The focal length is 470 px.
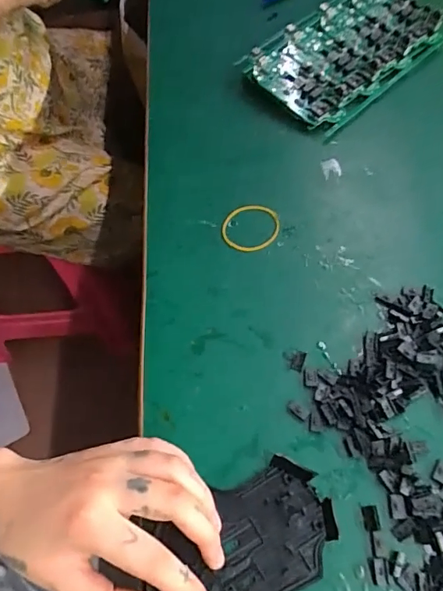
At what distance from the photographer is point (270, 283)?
373 mm

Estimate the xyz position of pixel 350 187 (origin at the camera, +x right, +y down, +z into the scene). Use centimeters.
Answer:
(11.0, -9.2, 41.3)

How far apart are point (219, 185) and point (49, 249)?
0.417 m

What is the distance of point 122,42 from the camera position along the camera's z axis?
740mm

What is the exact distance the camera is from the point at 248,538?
0.284m

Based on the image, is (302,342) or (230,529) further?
(302,342)

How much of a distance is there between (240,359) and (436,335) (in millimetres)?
136

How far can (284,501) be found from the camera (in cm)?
29.2

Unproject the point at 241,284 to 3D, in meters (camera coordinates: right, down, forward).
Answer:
(0.015, -0.009, 0.374)

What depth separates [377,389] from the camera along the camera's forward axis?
12.41 inches

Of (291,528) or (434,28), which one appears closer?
(291,528)

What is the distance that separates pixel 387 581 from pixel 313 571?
41 millimetres

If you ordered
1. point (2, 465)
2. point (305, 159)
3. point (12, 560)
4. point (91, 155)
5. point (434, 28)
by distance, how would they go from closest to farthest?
point (12, 560), point (2, 465), point (305, 159), point (434, 28), point (91, 155)

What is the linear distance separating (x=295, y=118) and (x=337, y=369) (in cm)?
24.1

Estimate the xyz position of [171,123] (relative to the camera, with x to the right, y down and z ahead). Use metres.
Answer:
(-0.055, -0.188, 0.523)

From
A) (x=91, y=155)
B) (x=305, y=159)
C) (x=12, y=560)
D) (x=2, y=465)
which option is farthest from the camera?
(x=91, y=155)

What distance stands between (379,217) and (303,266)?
3.14 inches

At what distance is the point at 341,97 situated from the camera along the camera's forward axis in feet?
1.467

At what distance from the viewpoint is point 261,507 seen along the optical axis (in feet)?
0.956

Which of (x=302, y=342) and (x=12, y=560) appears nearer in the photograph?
(x=12, y=560)

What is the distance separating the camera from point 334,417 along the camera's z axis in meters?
0.314

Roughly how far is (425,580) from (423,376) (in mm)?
121

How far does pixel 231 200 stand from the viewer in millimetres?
411
